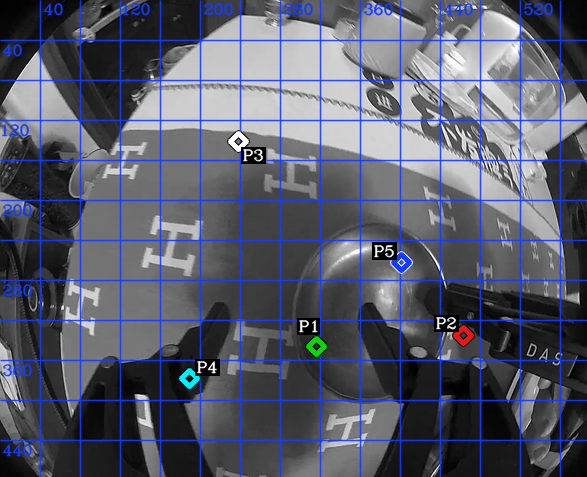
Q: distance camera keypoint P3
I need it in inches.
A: 7.6 inches.
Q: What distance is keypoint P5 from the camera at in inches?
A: 5.5 inches.
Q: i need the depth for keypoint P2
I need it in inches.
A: 7.3 inches.
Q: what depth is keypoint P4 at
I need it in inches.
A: 2.5 inches.
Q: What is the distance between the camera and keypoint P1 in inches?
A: 4.6 inches.
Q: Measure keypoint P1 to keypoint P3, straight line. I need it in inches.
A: 7.3 inches.
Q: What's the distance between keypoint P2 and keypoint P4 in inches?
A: 10.5 inches.
